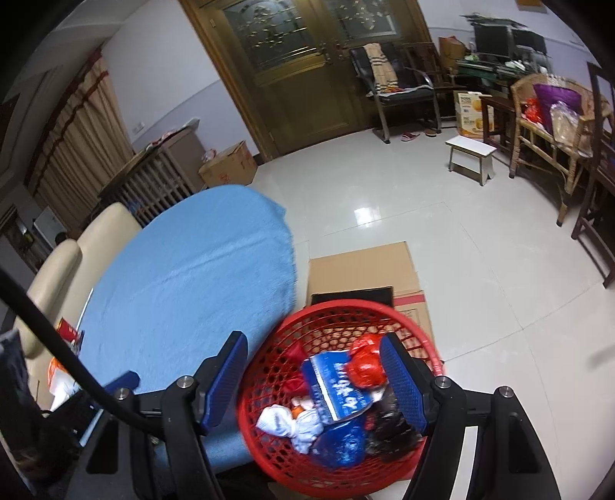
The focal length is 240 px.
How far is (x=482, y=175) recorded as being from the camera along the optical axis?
1048mm

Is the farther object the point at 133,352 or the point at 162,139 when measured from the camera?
the point at 162,139

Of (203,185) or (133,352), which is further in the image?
(203,185)

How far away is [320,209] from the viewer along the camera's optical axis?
1.457m

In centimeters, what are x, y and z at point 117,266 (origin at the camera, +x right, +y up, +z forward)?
(-68.8, 1.6, 63.3)

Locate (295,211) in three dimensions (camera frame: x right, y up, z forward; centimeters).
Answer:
(-10.4, 39.7, 154.3)

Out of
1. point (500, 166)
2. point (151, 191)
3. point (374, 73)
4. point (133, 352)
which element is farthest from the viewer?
point (151, 191)

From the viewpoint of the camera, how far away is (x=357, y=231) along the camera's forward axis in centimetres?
121.1

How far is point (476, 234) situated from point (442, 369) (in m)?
1.006

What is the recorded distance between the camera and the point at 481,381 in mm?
553

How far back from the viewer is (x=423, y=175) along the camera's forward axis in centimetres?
132.9

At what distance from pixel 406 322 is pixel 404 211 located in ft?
3.550

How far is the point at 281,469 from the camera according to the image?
0.189 metres

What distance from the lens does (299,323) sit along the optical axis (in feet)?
1.008

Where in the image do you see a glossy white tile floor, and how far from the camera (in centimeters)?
(453, 246), 92.7 centimeters

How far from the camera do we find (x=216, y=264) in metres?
0.368

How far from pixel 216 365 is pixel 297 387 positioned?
0.783ft

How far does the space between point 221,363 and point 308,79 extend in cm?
258.0
